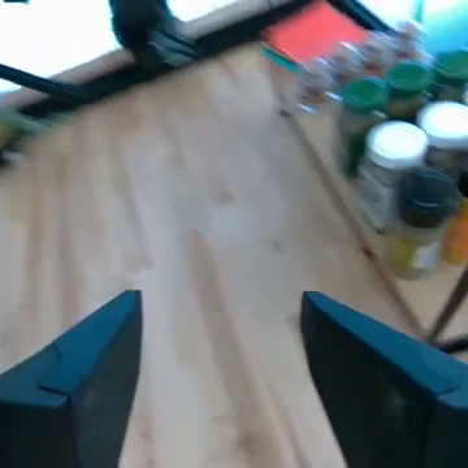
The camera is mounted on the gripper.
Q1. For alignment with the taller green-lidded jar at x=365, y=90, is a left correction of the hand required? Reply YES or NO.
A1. NO

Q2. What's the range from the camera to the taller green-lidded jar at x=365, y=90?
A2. 41.1cm

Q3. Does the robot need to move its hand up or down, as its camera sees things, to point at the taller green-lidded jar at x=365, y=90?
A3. up

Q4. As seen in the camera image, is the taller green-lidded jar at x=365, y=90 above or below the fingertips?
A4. above

